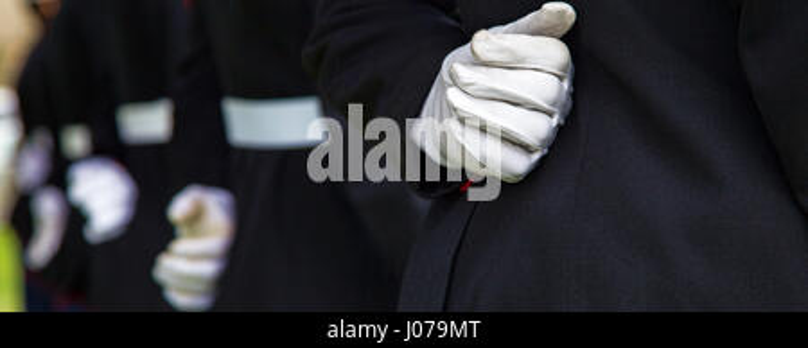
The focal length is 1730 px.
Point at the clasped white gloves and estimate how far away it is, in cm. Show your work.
Pixel: (196, 248)
Opposite edges: (182, 309), (210, 187)
Apparent size = sqrt((210 - 182)**2 + (309 - 187)**2) = 125 px
True size ~ 11.5 cm
Distance = focal length * true size / apparent size = 1730 * 11.5 / 125 = 159.2 cm
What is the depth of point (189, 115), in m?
1.663
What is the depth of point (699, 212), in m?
1.077
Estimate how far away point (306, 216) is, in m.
1.503
